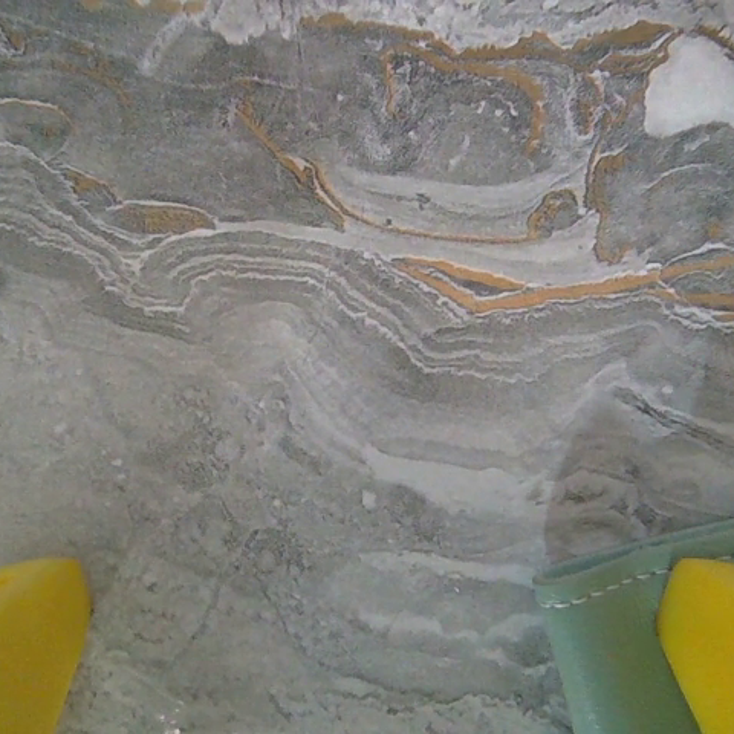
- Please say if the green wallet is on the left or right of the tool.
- right
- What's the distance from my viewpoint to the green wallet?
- 3.6 in
